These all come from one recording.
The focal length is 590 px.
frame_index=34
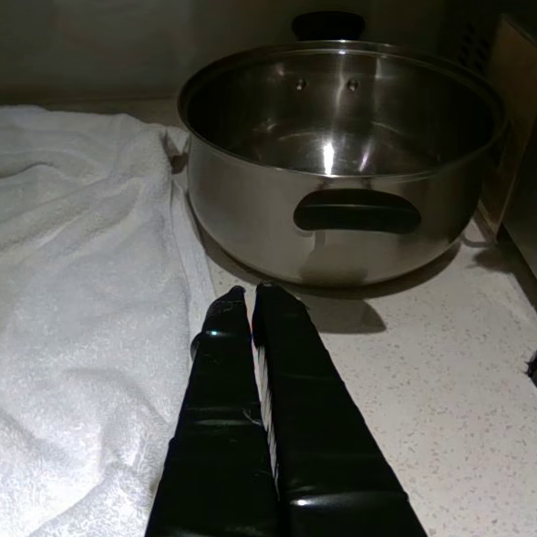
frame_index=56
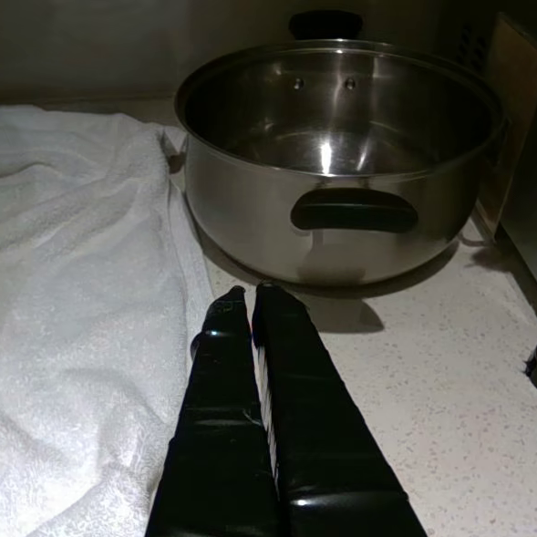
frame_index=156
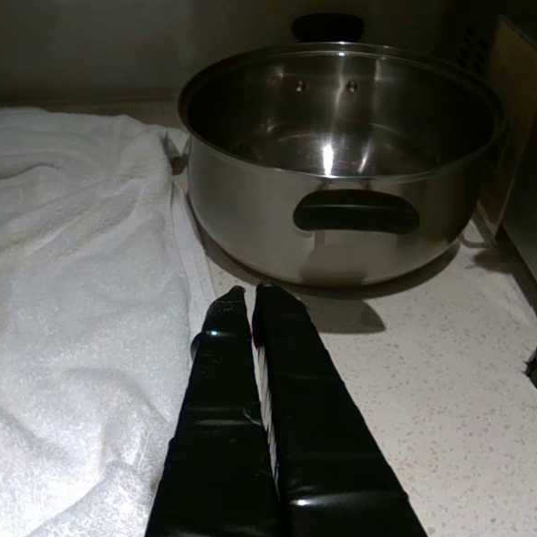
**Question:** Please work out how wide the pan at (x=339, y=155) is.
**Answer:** About 212 millimetres across.

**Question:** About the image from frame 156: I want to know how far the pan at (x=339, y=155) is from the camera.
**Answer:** 562 millimetres.

